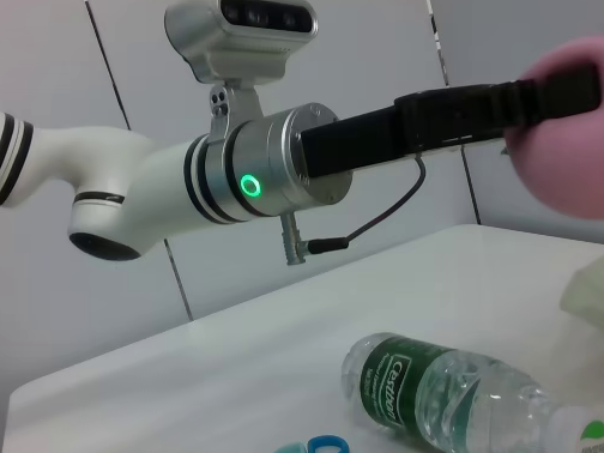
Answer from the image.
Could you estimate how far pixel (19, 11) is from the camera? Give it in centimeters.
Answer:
About 79.4 centimeters.
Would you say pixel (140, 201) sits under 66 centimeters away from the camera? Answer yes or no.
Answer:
Yes.
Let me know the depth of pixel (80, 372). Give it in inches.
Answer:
About 31.5 inches.
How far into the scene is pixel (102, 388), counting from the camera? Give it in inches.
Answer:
About 28.5 inches.
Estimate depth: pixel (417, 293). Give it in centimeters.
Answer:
About 75.5 centimeters.
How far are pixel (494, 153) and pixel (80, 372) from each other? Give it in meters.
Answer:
About 0.554 meters.
